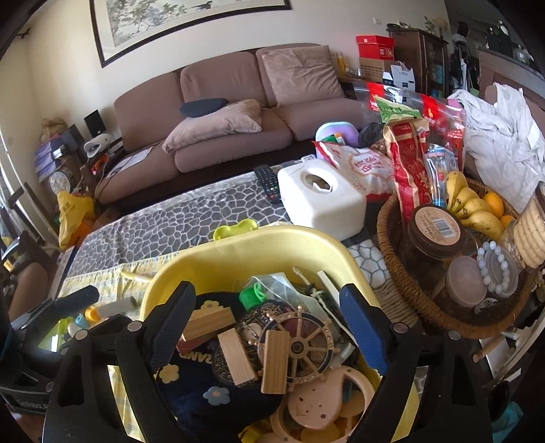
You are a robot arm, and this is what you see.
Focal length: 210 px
[request] What distance separates the wooden blocks at x=237, y=356 from the camera?
[reply] 14.1 cm.
[request] Would you say the spot at x=201, y=164 or the spot at x=267, y=94 is farther from the camera?
[reply] The spot at x=267, y=94.
[request] Depth to the spot at x=123, y=194, please.
[reply] 100.7 cm.
[request] I want to know how far the spot at x=155, y=68 is from the wooden blocks at x=237, y=356.
[reply] 192.4 cm.
